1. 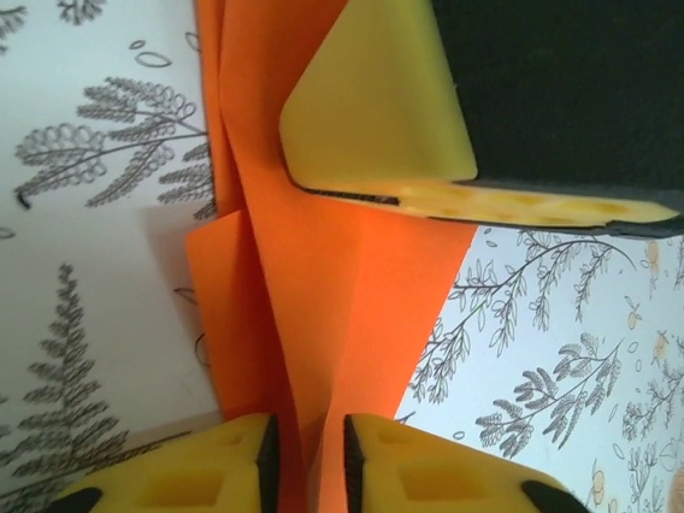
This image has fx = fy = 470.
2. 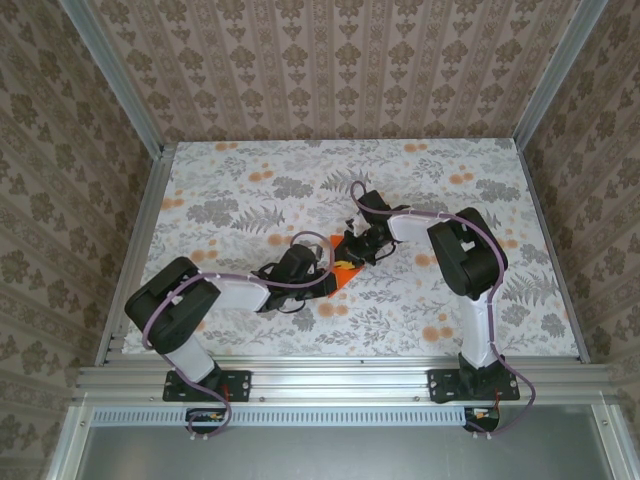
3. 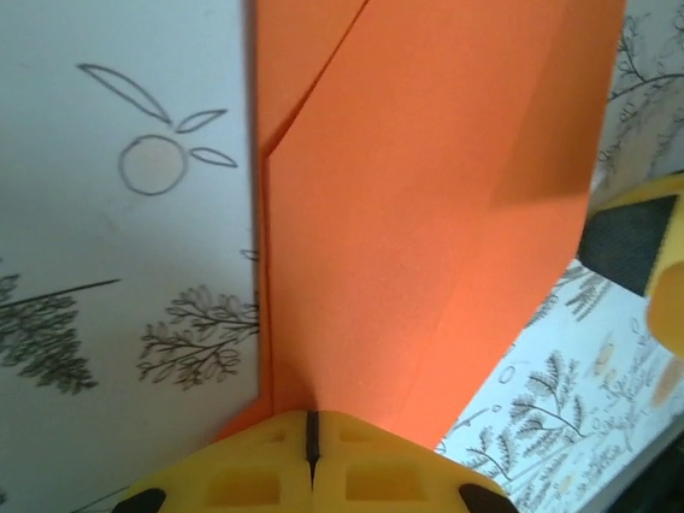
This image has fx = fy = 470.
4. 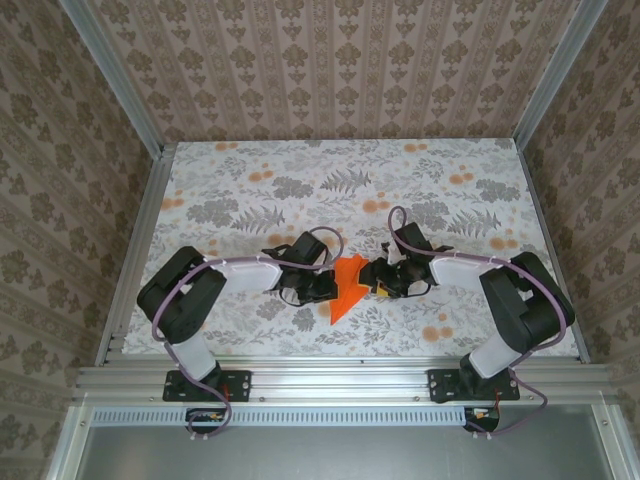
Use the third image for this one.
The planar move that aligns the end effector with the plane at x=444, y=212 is 2.7 centimeters right and 4.0 centimeters up.
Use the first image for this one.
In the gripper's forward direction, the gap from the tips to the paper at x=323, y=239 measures 2.5 centimeters.
